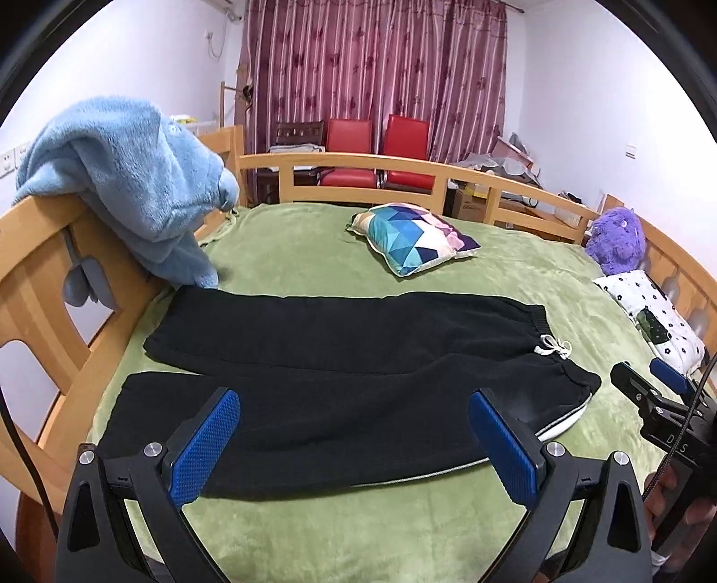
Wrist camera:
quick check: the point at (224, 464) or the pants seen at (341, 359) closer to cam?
the point at (224, 464)

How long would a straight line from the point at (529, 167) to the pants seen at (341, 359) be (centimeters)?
235.0 centimeters

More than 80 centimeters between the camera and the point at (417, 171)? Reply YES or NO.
YES

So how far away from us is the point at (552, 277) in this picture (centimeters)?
85.4 centimeters

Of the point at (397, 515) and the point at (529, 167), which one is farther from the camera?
the point at (529, 167)

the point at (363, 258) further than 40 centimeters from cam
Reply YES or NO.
YES

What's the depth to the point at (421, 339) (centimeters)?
54.9 centimeters

